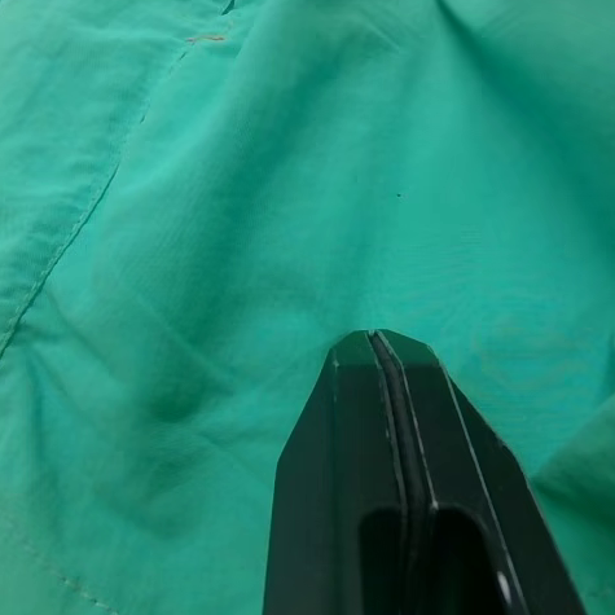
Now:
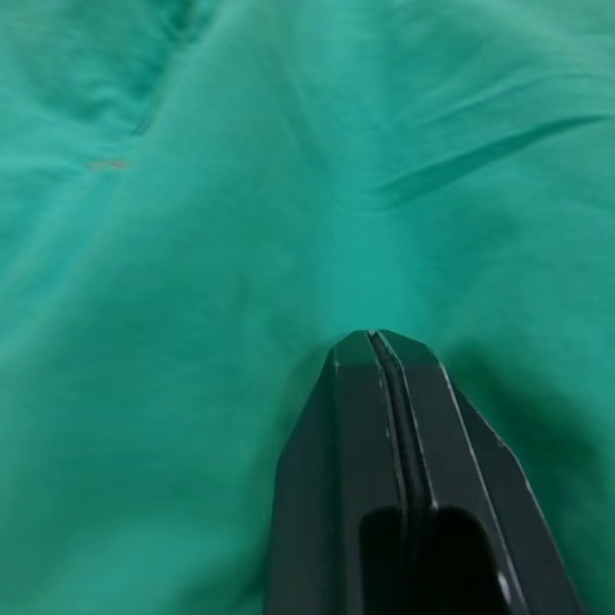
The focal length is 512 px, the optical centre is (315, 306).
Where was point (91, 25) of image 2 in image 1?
out of view
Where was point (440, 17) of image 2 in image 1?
out of view
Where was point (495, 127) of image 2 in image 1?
out of view
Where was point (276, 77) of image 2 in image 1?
out of view
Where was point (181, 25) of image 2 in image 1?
out of view
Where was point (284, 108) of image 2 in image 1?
out of view
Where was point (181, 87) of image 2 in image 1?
out of view
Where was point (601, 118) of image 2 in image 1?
out of view
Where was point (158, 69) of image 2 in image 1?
out of view
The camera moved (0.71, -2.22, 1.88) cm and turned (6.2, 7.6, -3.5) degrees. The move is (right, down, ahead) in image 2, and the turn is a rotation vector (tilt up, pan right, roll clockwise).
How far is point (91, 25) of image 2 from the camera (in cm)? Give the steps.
Match in image 1: out of view, so can't triangulate
Estimated depth ~ 10.9 cm
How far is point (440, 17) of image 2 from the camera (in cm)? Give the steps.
Match in image 1: out of view, so can't triangulate
Estimated depth ~ 12.2 cm
